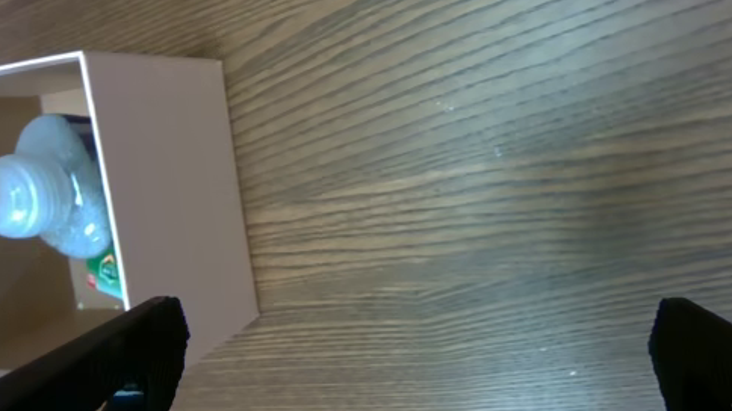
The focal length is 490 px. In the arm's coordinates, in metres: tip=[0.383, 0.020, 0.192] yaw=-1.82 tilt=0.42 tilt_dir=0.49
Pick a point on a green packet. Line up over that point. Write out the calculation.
Green packet: at (105, 283)
Where the gripper would land: (513, 168)
Offset right in the image ≈ -0.287 m
Offset up in the image ≈ -0.097 m
Image right, in the arm's axes = (cos(yaw), sin(yaw)) = (cos(-1.82), sin(-1.82)) = (-0.247, -0.969)
Image up, in the arm's axes = (-sin(yaw), cos(yaw)) = (0.969, -0.247)
Move = offset right × image right + offset up × image up = -0.287 × (-0.247, -0.969) + (-0.097) × (0.969, -0.247) = (-0.023, 0.302) m
Goal = tip + move = (0.383, 0.020) + (-0.023, 0.302) = (0.360, 0.322) m
Length of the move = √((-0.023)² + 0.302²) = 0.303 m
Lined up before the move (within 0.02 m)? 0.303 ≥ 0.02, so no
